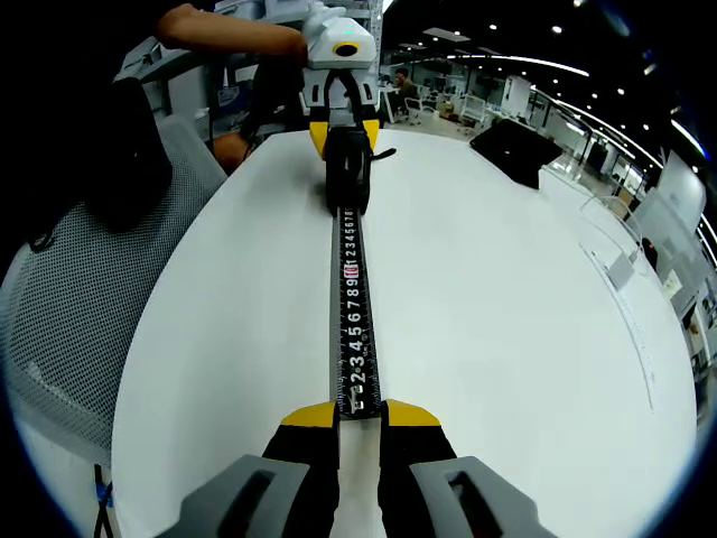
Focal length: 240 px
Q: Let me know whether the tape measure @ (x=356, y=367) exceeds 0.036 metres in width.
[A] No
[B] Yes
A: [A]
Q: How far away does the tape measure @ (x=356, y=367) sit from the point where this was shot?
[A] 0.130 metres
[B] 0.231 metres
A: [A]
